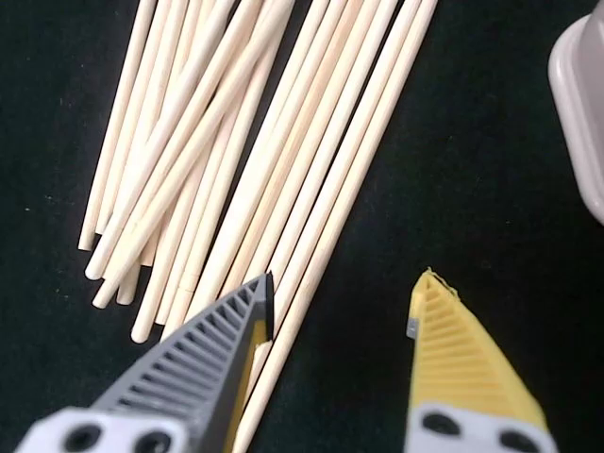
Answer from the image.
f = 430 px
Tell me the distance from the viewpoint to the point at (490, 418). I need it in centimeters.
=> Roughly 8.0 cm.
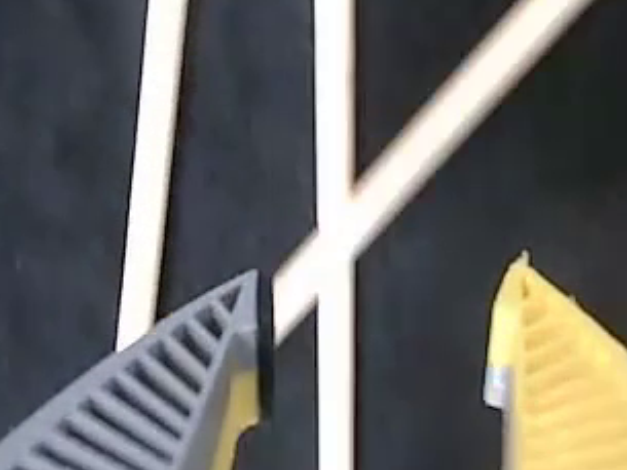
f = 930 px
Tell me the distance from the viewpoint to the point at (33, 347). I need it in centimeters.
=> Roughly 16.5 cm.
